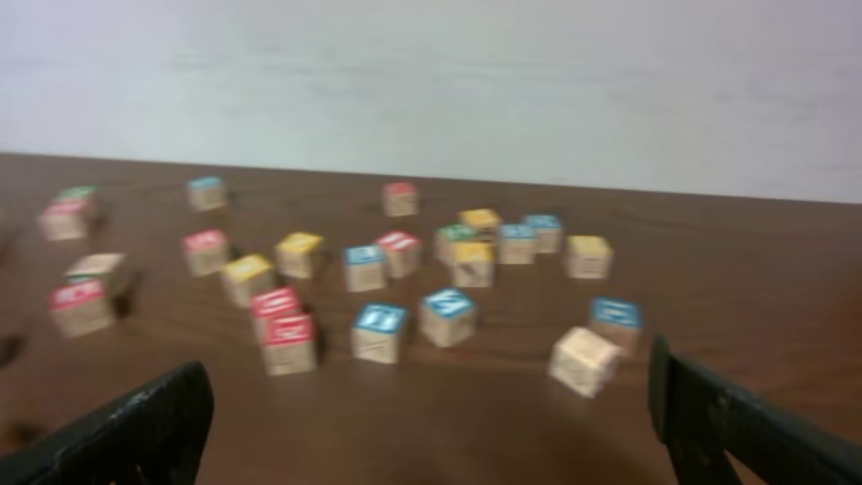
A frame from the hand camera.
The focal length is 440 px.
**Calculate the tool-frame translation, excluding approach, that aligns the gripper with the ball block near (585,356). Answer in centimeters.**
You'd move 10.6 centimeters right and 12.2 centimeters down.

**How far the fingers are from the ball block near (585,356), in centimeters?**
I'd put it at 23.0 centimeters.

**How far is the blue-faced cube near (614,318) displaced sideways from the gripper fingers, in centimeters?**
For the blue-faced cube near (614,318): 13.9 centimeters right.

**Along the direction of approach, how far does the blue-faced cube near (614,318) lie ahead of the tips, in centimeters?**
About 20.1 centimeters along the axis.

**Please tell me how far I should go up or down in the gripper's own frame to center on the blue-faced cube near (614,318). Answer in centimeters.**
Move 11.7 centimeters down.

